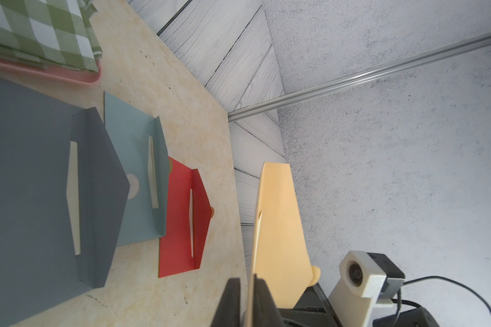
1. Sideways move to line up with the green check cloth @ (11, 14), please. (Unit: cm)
23.1 cm left, roughly.
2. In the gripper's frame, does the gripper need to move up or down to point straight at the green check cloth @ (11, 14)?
Shift up.
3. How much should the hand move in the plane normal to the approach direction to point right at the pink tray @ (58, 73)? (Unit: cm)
Shift 22.1 cm left and 6.8 cm up.
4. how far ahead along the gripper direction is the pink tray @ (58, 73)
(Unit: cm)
The pink tray @ (58, 73): 21.1 cm.
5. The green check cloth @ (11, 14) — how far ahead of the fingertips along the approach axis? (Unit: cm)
Something like 19.0 cm.
